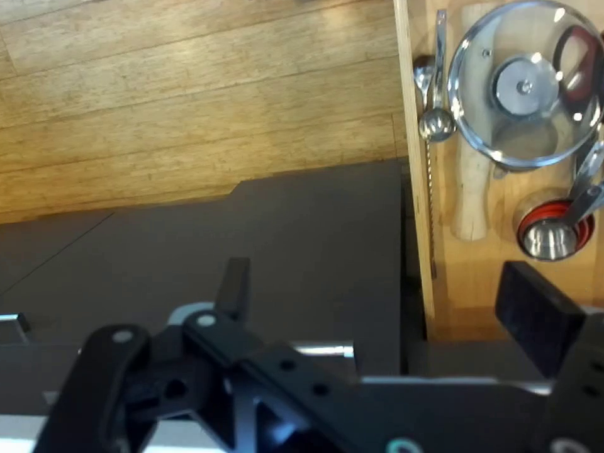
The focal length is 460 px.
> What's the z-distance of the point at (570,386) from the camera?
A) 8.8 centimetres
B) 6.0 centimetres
A
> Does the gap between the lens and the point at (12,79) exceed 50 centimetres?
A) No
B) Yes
B
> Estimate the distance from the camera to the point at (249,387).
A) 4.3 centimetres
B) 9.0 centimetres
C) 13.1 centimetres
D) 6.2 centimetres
B
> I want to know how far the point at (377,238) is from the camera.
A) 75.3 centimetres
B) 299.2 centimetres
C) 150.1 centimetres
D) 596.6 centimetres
A
